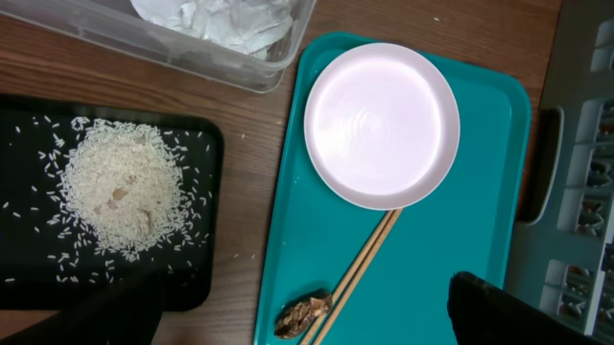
**Question:** How far am I from the black tray at (35,292), measured at the fingertips? Reply in plain English.
**Answer:** Straight-line range from the fingertips to the black tray at (35,292): 13.7 inches.

**Question:** fingertip offset to the white tissue at (244,25) in gripper frame? Use a full sentence.
**Answer:** The gripper-frame move from the fingertips to the white tissue at (244,25) is 2.4 inches to the left, 2.7 inches up and 10.2 inches forward.

**Question:** Which way is the teal tray at (448,238), left or right of the gripper jaws? Use a full sentence.
**Answer:** To line up with the teal tray at (448,238), the gripper must shift right.

**Question:** How far ahead of the fingertips is the teal tray at (448,238), measured along the gripper's pointing direction? Use a full sentence.
**Answer:** In the gripper's forward direction, the gap from the tips to the teal tray at (448,238) measures 9.6 inches.

